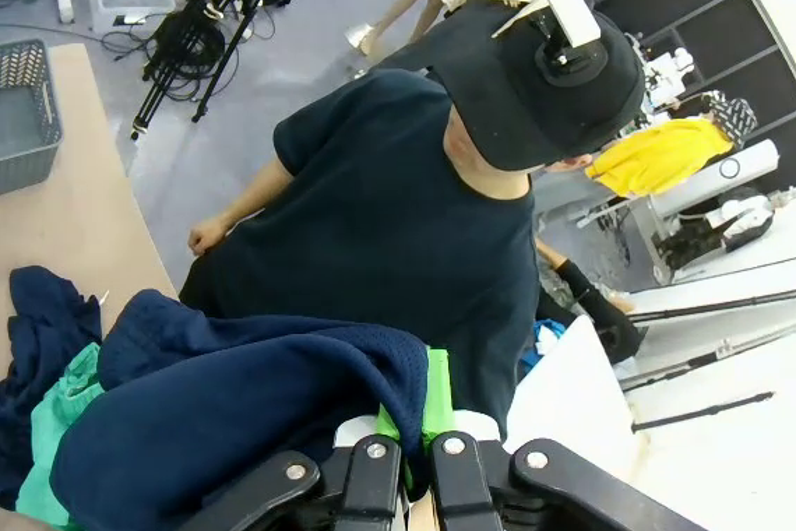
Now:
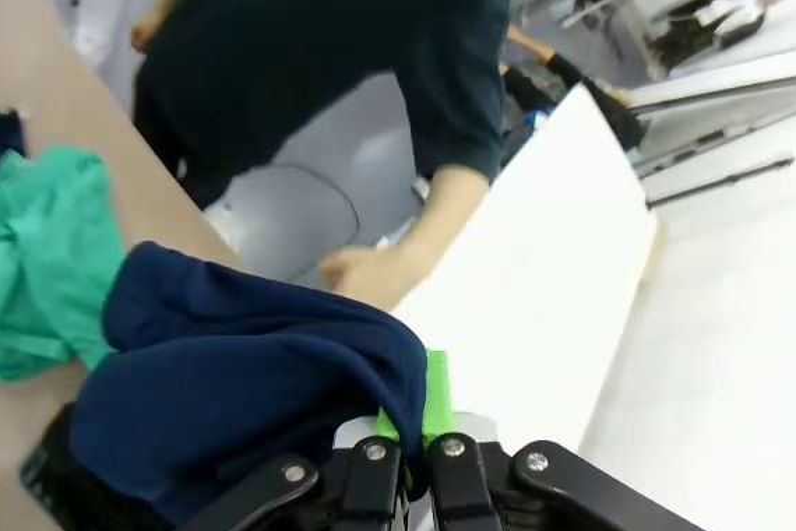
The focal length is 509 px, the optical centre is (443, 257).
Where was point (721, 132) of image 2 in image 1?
[713, 353]
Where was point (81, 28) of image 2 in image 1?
[136, 163]
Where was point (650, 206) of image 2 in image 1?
[635, 429]
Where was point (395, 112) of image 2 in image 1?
hidden
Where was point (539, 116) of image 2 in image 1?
[544, 328]
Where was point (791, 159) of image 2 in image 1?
[771, 393]
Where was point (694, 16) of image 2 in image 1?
[705, 217]
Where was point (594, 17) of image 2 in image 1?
[608, 217]
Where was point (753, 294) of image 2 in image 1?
[723, 507]
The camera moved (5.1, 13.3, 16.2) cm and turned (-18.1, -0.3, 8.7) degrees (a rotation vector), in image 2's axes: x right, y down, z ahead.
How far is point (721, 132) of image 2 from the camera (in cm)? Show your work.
In image 1: (713, 353)
Lens distortion: too large to triangulate
Estimated depth: about 200.9 cm
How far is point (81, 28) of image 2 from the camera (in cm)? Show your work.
In image 1: (136, 163)
Lens distortion: too large to triangulate
Estimated depth: about 131.7 cm
